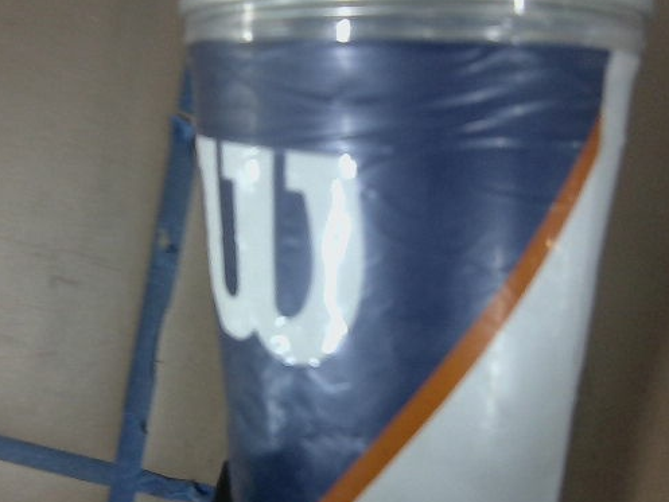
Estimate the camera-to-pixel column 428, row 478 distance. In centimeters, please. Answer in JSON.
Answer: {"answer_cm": 13.5}
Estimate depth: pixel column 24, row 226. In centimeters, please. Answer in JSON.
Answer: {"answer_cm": 21.0}
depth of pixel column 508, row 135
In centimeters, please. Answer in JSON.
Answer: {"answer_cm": 14.2}
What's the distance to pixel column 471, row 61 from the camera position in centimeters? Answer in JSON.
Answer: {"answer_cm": 13.6}
